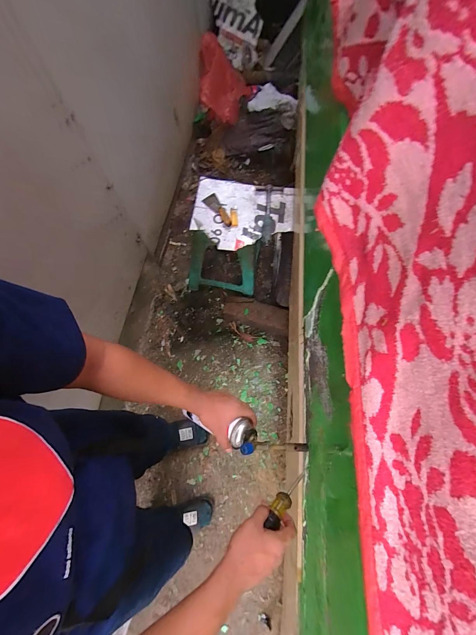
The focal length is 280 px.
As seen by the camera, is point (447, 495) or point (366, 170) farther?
point (366, 170)

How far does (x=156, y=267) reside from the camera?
1.388 metres

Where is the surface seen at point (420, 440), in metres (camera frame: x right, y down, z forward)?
(0.164, 0.110, 0.251)

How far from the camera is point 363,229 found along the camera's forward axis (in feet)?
1.082

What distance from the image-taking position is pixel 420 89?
9.20 inches

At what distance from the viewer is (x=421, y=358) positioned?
254 millimetres

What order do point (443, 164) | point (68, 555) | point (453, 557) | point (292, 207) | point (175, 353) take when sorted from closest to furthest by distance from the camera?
point (453, 557), point (443, 164), point (68, 555), point (292, 207), point (175, 353)

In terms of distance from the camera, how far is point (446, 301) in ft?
0.726

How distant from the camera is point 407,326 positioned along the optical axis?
0.263 meters

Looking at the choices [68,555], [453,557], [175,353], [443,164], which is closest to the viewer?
[453,557]

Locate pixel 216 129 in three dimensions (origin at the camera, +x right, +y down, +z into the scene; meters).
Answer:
(-0.117, -1.042, 1.549)

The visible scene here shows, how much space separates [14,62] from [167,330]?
977 mm

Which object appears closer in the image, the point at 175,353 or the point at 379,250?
the point at 379,250

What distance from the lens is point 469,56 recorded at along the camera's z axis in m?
0.205

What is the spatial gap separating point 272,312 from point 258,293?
0.188 m

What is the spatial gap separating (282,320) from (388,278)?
980 mm

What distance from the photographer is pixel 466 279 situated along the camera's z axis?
207mm

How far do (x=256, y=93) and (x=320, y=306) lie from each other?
156.2cm

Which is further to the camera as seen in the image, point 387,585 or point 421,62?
point 387,585

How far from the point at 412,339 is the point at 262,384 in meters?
1.052

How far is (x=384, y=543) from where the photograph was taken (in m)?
0.269

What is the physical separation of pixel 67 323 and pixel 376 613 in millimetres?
467

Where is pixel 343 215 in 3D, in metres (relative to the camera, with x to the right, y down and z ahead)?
(0.133, -0.128, 0.350)
